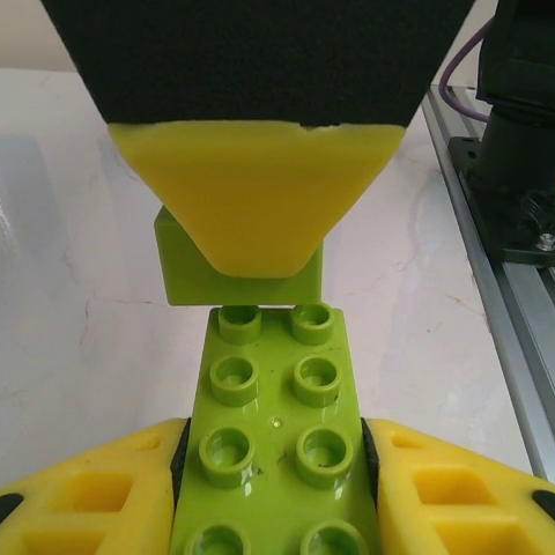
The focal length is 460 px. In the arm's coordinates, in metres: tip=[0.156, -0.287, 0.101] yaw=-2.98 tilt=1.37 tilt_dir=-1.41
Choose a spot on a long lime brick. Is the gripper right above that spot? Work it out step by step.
Long lime brick: pixel (272, 405)
Spot straight below the gripper: (277, 446)
Error right in the image ≈ -0.001 m
Error up in the image ≈ -0.001 m
Image right, in the arm's axes = (cos(yaw), sin(yaw)) = (cos(-2.98), sin(-2.98)) = (-0.987, -0.161)
Image up, in the arm's axes = (-sin(yaw), cos(yaw)) = (0.161, -0.987)
Move = error right × image right + error up × image up = -0.001 × (-0.987, -0.161) + (-0.001) × (0.161, -0.987) = (0.001, 0.001) m
Goal = tip + move = (0.156, -0.287) + (0.001, 0.001) = (0.157, -0.286) m
Distance to move = √(0.001² + 0.001²) = 0.001 m
Lined up (within 0.02 m)? 0.001 < 0.02, so yes
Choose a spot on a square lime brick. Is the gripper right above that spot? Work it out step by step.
Square lime brick: pixel (237, 293)
Spot straight below the gripper: (277, 446)
Error right in the image ≈ -0.008 m
Error up in the image ≈ 0.020 m
Image right, in the arm's axes = (cos(yaw), sin(yaw)) = (cos(-2.98), sin(-2.98)) = (-0.987, -0.161)
Image up, in the arm's axes = (-sin(yaw), cos(yaw)) = (0.161, -0.987)
Move = error right × image right + error up × image up = -0.008 × (-0.987, -0.161) + 0.020 × (0.161, -0.987) = (0.011, -0.018) m
Goal = tip + move = (0.156, -0.287) + (0.011, -0.018) = (0.167, -0.305) m
Distance to move = √(0.011² + (-0.018)²) = 0.021 m
Lined up (within 0.02 m)? 0.021 ≥ 0.02, so no
